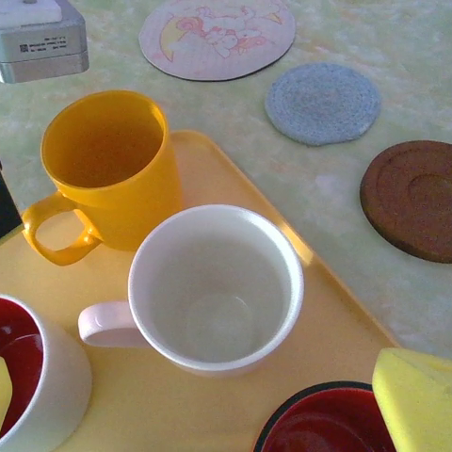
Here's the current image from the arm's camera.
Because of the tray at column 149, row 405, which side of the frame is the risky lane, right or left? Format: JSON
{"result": "left"}
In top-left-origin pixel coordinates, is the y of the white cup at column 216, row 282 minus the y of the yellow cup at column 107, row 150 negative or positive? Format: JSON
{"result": "positive"}
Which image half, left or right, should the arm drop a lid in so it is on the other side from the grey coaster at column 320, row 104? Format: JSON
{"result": "left"}
